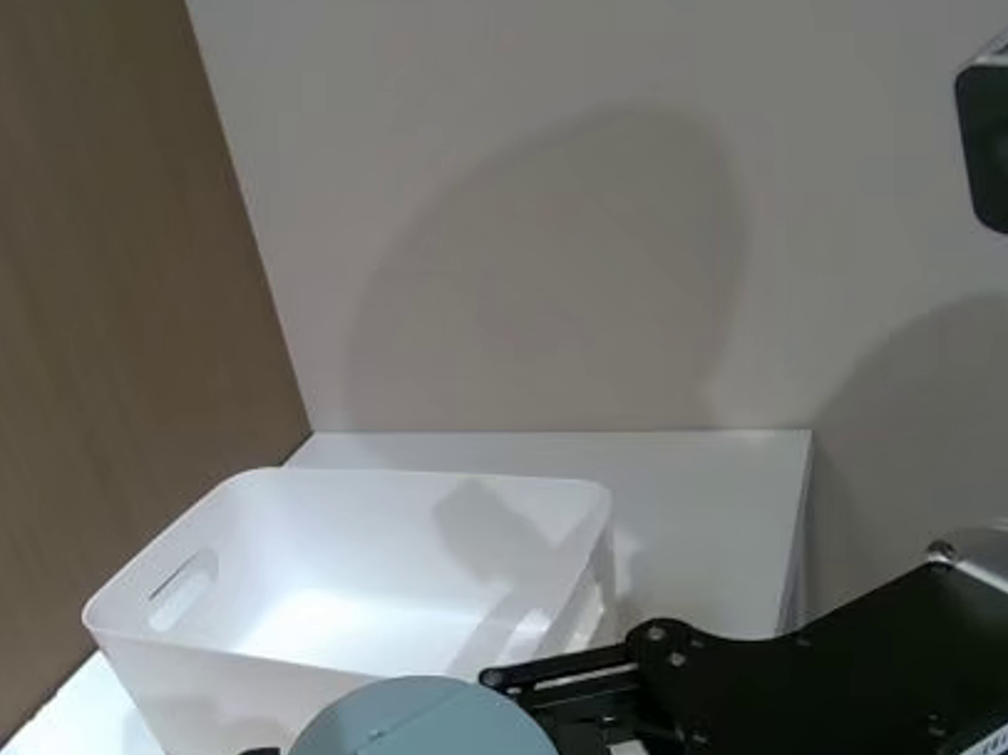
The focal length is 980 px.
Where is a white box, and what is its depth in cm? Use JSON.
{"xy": [296, 587], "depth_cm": 75.5}
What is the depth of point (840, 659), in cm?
22.7
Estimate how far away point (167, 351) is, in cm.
83.8
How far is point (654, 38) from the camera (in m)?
0.70
